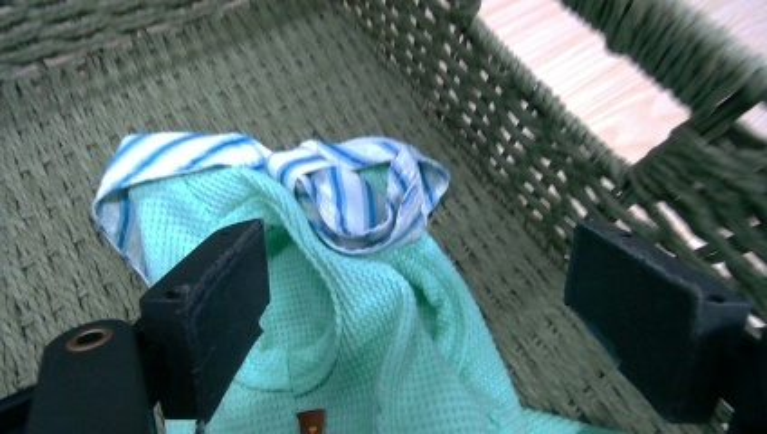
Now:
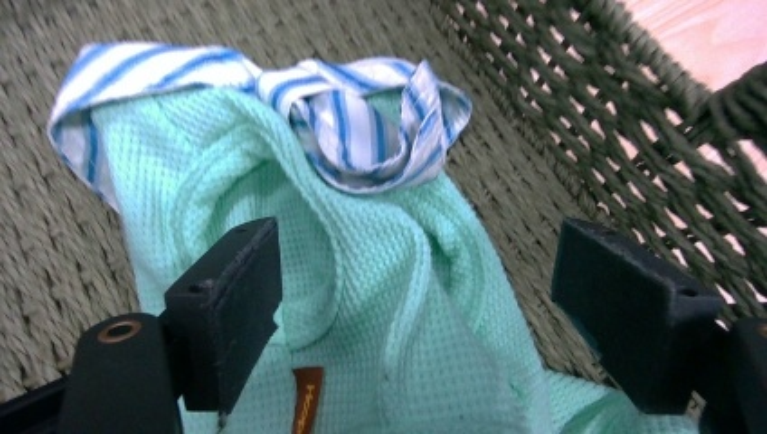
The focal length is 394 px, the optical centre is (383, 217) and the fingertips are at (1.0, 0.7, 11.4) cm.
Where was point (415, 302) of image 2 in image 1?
[403, 345]
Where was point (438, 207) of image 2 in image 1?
[423, 263]
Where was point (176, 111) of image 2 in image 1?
[200, 187]
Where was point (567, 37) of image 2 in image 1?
[520, 120]
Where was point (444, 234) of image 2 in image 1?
[429, 286]
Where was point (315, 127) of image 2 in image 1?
[317, 199]
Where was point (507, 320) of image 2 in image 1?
[486, 362]
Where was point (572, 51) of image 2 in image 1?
[526, 131]
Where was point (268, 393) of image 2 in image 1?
out of view
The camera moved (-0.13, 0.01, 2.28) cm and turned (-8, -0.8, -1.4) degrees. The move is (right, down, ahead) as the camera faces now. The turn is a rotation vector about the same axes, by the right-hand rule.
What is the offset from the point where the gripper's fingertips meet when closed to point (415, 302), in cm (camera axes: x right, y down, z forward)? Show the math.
Same point in image 1: (403, 345)
Lens distortion: small
Corrected for the turn = (403, 345) rotated by (8, 0.8, 1.4) degrees = (405, 287)
Parallax in y = 287 - 302 = -15 px
Pixels from centre = 287 - 217 = 70 px
Depth = (focal length * move down - pixels from centre * move ahead) / parallax = (394 * 0.01 - 70 * 2.28) / (-15) = (3.94 - 159.6) / (-15) = -155.66 / (-15) = 10.4 cm
Right of the camera = (x - centre x) * depth / focal length = (415 - 383) * 10.4 / 394 = 0.8 cm
Down from the camera = (y - centre y) * depth / focal length = (302 - 217) * 10.4 / 394 = 2.2 cm
From the fingertips = (right, down, depth) - fingertips = (0.8, 2.2, 10.4) - (1.0, 0.7, 11.4) = (-0.2, 1.5, -1.0) cm
Between the fingers? maybe
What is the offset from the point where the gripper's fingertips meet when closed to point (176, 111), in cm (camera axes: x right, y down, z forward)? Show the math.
Same point in image 1: (200, 187)
Lens distortion: small
Corrected for the turn = (200, 187) rotated by (8, 0.8, 1.4) degrees = (204, 127)
Parallax in x = 204 - 176 = 28 px
Pixels from centre = 204 - 383 = -179 px
Depth = (focal length * move right - pixels from centre * move ahead) / parallax = (394 * (-0.13) - (-179) * 2.28) / 28 = (-51.22 - (-408.12)) / 28 = 356.9 / 28 = 12.7 cm
Right of the camera = (x - centre x) * depth / focal length = (176 - 383) * 12.7 / 394 = -6.7 cm
Down from the camera = (y - centre y) * depth / focal length = (111 - 217) * 12.7 / 394 = -3.4 cm
From the fingertips = (right, down, depth) - fingertips = (-6.7, -3.4, 12.7) - (1.0, 0.7, 11.4) = (-7.7, -4.1, 1.3) cm
Between the fingers? no
